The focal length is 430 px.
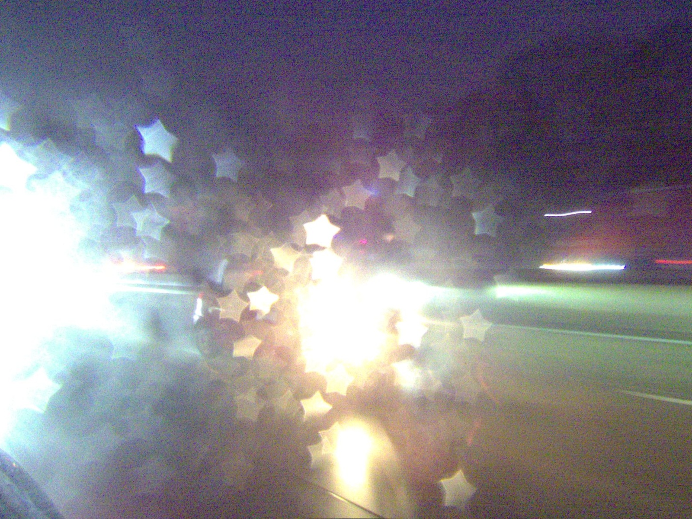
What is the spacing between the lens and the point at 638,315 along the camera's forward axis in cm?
901

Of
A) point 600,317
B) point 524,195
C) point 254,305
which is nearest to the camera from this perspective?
point 254,305

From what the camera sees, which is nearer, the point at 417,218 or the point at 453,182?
the point at 417,218

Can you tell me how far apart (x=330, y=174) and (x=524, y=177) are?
27.4 meters

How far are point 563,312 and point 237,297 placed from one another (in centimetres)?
754

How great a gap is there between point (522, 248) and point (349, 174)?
34.3m

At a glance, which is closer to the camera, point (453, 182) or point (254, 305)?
point (254, 305)

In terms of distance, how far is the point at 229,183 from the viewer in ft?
255

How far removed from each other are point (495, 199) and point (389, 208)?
57.7 feet

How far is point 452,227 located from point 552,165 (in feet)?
51.3

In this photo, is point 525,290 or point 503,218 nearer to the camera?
point 525,290

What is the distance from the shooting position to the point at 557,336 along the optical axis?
8.24 meters

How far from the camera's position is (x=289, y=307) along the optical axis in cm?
694

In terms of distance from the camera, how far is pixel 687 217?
17.9 metres

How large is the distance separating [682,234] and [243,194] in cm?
6937

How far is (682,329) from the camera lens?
27.6ft

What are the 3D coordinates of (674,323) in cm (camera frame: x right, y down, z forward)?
(661, 126, 854)

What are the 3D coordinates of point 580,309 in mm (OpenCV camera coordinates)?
(5393, 1119, 9799)

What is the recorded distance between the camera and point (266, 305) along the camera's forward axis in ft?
22.0

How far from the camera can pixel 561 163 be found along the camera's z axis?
1979 inches

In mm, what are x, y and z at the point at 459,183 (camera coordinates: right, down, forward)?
(15804, -10250, 59533)

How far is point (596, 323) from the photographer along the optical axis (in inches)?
373

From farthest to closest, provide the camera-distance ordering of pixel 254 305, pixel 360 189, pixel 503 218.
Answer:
1. pixel 360 189
2. pixel 503 218
3. pixel 254 305
